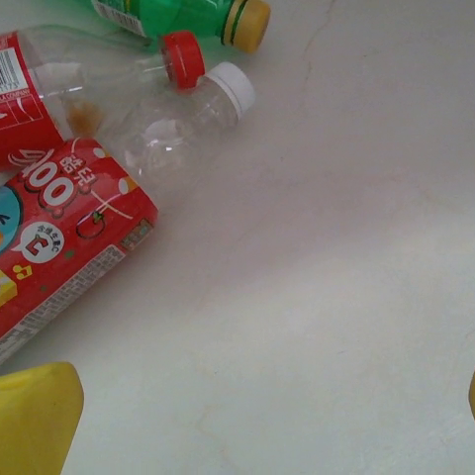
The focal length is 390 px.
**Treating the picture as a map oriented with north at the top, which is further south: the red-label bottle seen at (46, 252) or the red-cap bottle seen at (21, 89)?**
the red-label bottle

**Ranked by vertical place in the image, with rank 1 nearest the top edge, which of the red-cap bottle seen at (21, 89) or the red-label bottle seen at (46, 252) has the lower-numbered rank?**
the red-cap bottle

